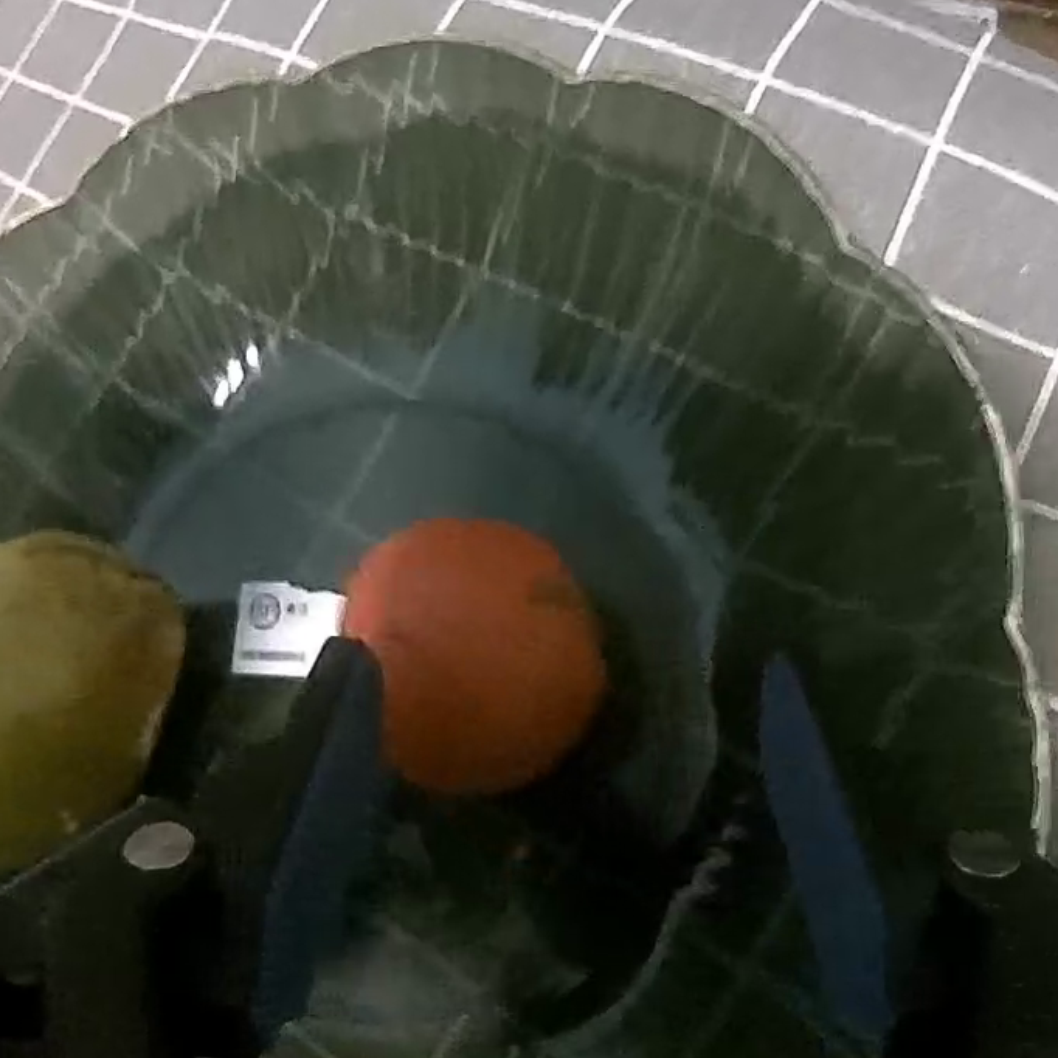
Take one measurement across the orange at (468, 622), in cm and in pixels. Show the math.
Actual size ≈ 4.9 cm
Edge pixels: (432, 519), (525, 784)
Size in the image = √((525 - 432)² + (784 - 519)²) = 281 px
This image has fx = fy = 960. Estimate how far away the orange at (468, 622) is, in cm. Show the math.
Depth = focal length · actual size / size in the image = 960 · 4.9 / 281 = 16.7 cm
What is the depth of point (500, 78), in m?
0.17
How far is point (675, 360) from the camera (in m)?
0.17
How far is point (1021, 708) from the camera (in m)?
0.11
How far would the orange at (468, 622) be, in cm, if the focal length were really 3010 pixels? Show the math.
Depth = focal length · actual size / size in the image = 3010 · 4.9 / 281 = 52.5 cm
